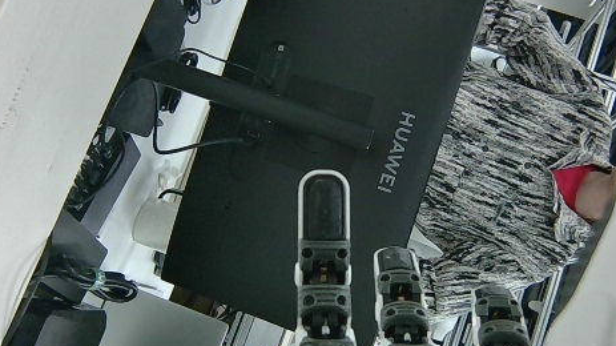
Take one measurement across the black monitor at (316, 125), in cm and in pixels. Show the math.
Physical span ≈ 35.1 cm
Edges: (158, 73), (432, 164)
Apparent span = sqrt((432 - 158)^2 + (164 - 73)^2) = 289 px
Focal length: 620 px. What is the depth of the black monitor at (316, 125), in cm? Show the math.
Depth = focal length * physical span / apparent span = 620 * 35.1 / 289 = 75.3 cm
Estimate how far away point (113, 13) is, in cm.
58.4
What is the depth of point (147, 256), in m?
1.056
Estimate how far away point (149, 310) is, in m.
0.923
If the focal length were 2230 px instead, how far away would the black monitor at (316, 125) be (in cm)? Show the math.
Depth = focal length * physical span / apparent span = 2230 * 35.1 / 289 = 270.8 cm
